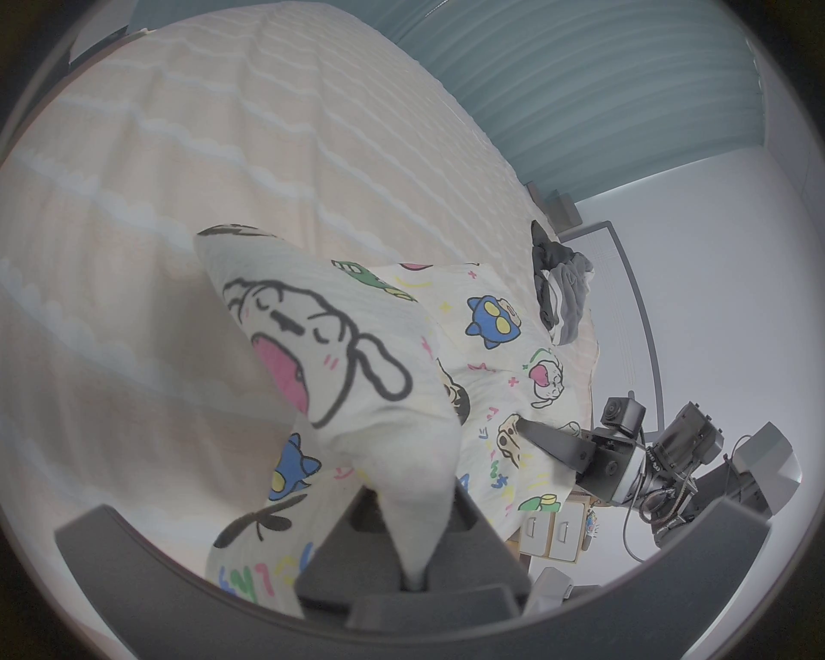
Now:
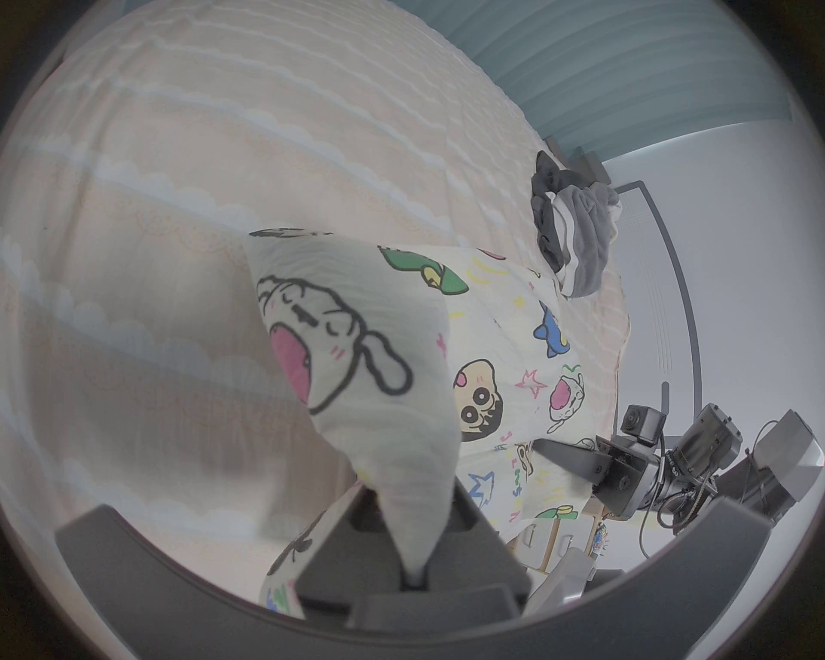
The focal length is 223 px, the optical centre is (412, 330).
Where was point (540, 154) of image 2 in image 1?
[534, 223]
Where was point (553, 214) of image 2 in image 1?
[548, 291]
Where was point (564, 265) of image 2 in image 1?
[554, 325]
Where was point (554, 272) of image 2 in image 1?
[547, 329]
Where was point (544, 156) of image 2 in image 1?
[536, 225]
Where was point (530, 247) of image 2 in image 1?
[536, 321]
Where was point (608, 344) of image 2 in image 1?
[581, 366]
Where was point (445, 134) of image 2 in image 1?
[499, 257]
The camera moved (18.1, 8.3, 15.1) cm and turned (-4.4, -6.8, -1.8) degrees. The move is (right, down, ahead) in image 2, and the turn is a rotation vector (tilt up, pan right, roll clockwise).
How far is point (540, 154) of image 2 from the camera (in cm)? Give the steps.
Same point in image 1: (534, 223)
Lens distortion: too large to triangulate
Estimated depth ≈ 50.7 cm
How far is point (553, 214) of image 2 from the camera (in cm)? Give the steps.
Same point in image 1: (548, 291)
Lens distortion: too large to triangulate
Estimated depth ≈ 35.0 cm
